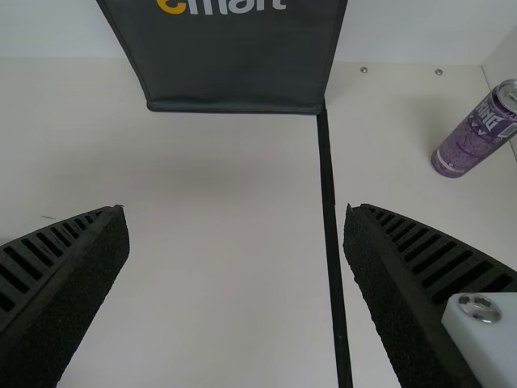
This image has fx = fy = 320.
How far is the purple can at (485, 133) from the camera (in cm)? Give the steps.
Physical size ≈ 5.8 cm
Opposite edges: (468, 116), (499, 147)
Size in the image = √((499 - 468)² + (147 - 116)²) = 44 px
Depth = focal length · physical size / size in the image = 320 · 5.8 / 44 = 42.2 cm
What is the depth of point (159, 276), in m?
0.424
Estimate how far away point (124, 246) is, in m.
0.112
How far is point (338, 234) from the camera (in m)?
0.453
